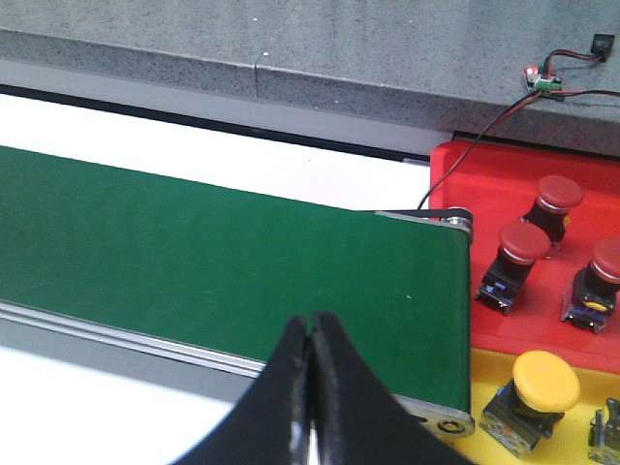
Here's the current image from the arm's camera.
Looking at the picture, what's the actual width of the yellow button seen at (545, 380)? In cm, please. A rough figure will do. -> 4
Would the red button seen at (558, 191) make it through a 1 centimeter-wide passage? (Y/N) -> N
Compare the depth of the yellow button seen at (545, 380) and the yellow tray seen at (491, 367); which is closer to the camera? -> yellow button
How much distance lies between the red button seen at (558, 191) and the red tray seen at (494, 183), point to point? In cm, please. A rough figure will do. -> 12
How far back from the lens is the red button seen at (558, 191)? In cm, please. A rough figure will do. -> 40
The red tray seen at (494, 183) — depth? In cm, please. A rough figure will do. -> 52
